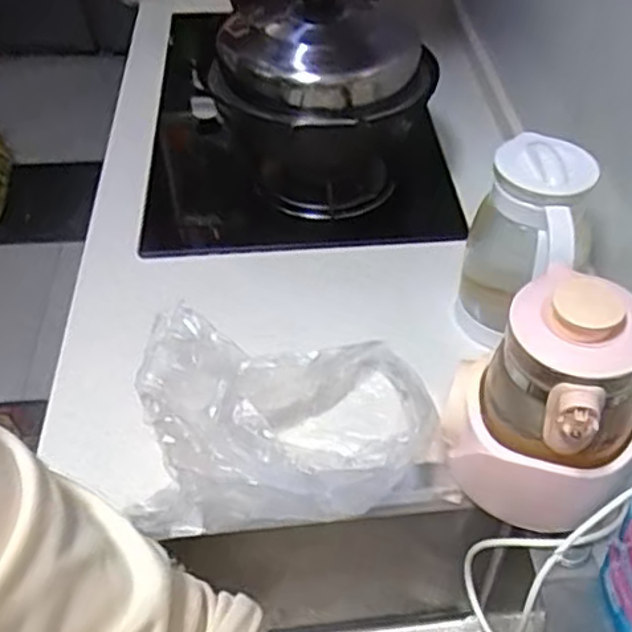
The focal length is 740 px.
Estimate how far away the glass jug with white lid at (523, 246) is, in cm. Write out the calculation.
Edge pixels: (545, 135), (492, 346)
True size ≈ 22.9 cm
Size in pixels = √((545 - 492)² + (346 - 135)²) = 218 px
Distance = focal length × true size / size in pixels = 740 × 22.9 / 218 = 77.7 cm
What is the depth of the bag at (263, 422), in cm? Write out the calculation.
Edge pixels: (144, 418), (438, 418)
True size ≈ 27.9 cm
Size in pixels = 438 - 144 = 294 px
Distance = focal length × true size / size in pixels = 740 × 27.9 / 294 = 70.2 cm
